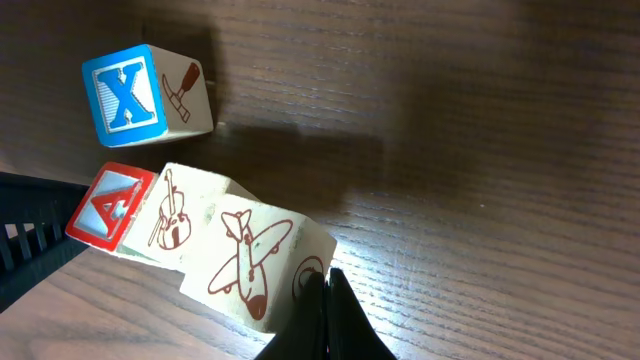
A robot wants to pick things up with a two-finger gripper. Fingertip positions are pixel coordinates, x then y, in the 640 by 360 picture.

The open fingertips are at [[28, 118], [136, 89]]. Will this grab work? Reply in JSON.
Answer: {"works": false, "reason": "finger_hits_object"}

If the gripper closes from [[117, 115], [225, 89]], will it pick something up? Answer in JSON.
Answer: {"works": true}

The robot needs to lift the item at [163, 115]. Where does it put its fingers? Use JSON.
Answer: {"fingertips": [[93, 125], [254, 63]]}

